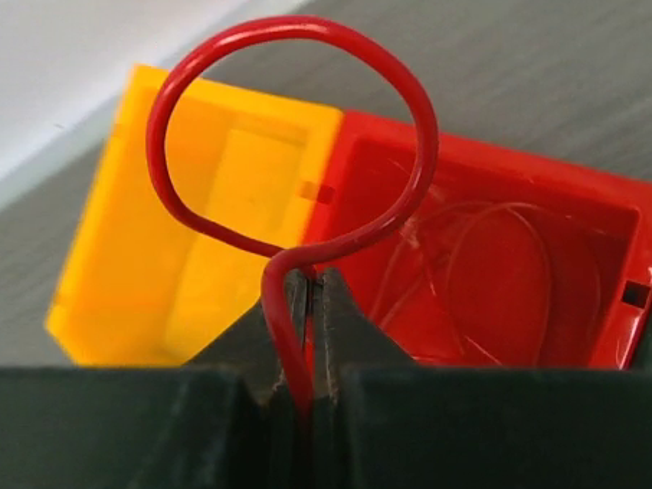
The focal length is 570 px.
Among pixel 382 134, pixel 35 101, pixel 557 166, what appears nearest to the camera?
pixel 557 166

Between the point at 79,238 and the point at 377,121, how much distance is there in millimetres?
161

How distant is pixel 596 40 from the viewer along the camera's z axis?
10.28 inches

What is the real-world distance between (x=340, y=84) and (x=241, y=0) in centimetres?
10.1

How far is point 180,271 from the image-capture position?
33.7 centimetres

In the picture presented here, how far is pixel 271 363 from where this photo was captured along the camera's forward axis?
84 millimetres

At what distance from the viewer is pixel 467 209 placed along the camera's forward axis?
0.271 meters

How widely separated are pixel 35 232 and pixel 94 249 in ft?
0.561

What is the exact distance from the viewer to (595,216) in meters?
0.214

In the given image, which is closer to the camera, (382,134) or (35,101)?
(382,134)

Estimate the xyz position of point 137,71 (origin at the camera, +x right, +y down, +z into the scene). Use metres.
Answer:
(-0.091, -0.084, 0.265)

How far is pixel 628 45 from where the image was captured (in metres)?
0.255

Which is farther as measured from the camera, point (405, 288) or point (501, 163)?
point (405, 288)

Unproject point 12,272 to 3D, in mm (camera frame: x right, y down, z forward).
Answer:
(-237, 21, 423)

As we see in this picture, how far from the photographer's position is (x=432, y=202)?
278mm

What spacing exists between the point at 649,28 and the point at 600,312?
133 mm

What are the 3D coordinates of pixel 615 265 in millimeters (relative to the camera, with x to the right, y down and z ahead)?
(123, 9, 240)

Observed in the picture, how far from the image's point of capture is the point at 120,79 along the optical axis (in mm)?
388

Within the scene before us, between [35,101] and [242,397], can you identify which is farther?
[35,101]

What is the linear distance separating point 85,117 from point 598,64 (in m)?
0.341

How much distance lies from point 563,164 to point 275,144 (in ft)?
0.591

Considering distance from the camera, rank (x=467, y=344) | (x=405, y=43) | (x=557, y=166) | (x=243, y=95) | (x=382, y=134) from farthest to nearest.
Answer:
(x=405, y=43), (x=467, y=344), (x=243, y=95), (x=382, y=134), (x=557, y=166)

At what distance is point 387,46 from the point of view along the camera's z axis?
0.307 metres
